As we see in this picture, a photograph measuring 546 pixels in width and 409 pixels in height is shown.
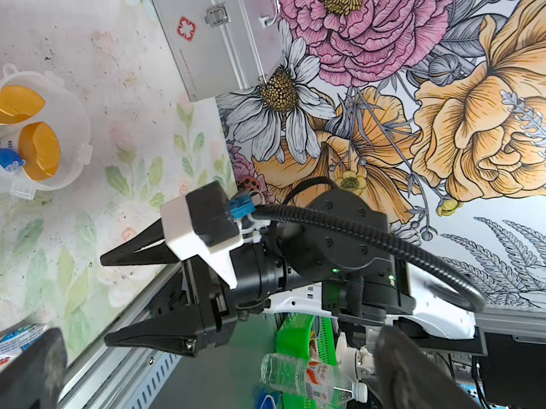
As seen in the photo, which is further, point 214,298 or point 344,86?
point 344,86

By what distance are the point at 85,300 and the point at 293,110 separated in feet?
1.763

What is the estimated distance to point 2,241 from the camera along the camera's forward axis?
30.7cm

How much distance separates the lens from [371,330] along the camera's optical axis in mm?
417

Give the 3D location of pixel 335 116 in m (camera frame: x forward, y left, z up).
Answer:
(0.723, -0.129, 0.179)

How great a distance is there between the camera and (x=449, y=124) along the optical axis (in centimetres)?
66.5

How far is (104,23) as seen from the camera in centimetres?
43.2

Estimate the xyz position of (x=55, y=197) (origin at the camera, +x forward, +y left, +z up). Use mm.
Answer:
(362, 254, 7)

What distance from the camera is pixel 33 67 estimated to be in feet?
1.095

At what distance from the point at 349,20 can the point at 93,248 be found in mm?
587

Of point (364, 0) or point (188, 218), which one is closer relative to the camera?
point (188, 218)

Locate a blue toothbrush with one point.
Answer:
[8,159]

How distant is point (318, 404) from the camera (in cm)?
95.8

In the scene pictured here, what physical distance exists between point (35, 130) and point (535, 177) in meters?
0.766

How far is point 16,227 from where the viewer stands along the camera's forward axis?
0.320m

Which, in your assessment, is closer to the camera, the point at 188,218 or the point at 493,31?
the point at 188,218

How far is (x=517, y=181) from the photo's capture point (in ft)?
2.198

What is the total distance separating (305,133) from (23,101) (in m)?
0.603
